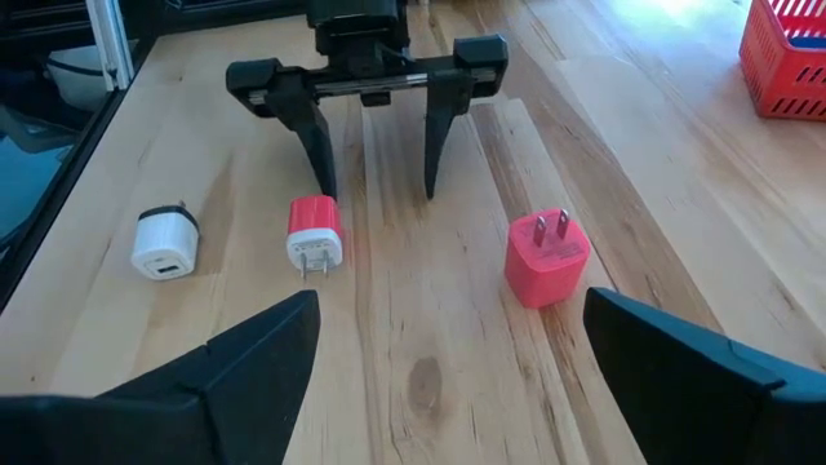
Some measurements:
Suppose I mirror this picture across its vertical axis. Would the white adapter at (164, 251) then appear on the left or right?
right
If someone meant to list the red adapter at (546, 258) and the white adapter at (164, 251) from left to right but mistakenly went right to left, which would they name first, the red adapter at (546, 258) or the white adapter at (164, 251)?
the red adapter
